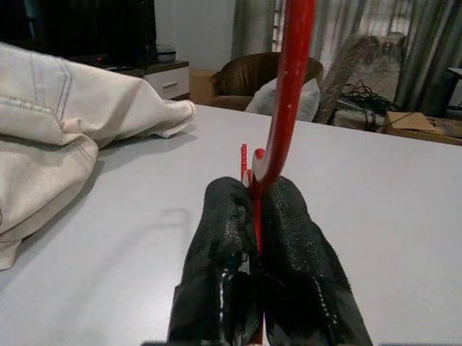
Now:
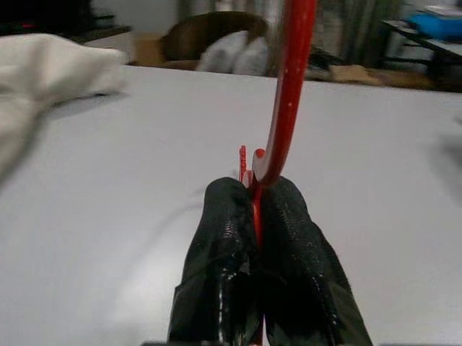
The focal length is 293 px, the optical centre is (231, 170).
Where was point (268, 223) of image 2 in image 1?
on the gripper
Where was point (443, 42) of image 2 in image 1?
out of view
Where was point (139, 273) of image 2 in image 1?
out of view
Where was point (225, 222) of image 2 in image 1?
on the gripper
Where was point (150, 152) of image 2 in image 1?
hidden
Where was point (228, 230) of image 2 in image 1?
on the gripper
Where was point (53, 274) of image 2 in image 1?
out of view
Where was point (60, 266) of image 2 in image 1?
out of view
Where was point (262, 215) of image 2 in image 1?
on the gripper
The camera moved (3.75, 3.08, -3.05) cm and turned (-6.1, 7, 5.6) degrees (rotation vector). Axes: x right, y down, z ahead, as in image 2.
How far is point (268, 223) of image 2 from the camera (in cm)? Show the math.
Match in image 1: it moves with the camera, so can't triangulate
Depth by eye ≈ 7.3 cm
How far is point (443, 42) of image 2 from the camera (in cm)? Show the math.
Match in image 1: out of view, so can't triangulate
Depth by eye ≈ 111.7 cm
